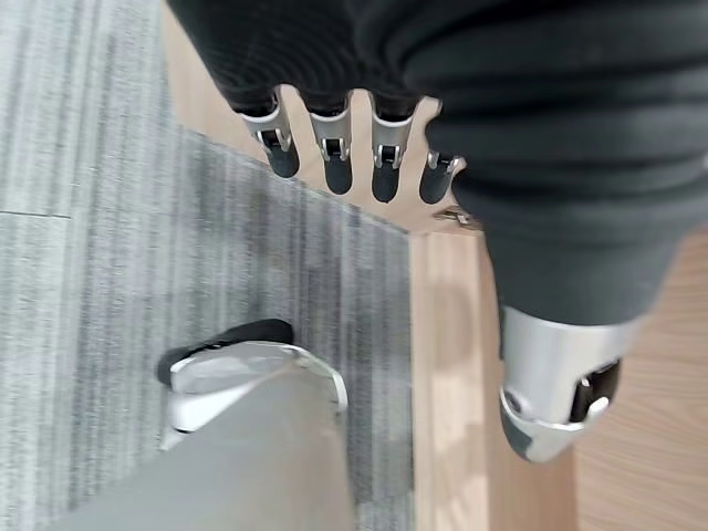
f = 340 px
The z-distance from the camera to pixel <17, 344> is 42.8 cm.
The distance from the camera to pixel <58, 274> exceeds that to pixel <601, 392> by 38.2 cm.
Measured in 3D, the distance from pixel <320, 61> to pixel <601, 392> is 9.0 cm.
Measured from the camera, pixel <94, 32> is 50.4 cm away.
A straight line from pixel <94, 32> to pixel <17, 344> would be 45.3 cm long.
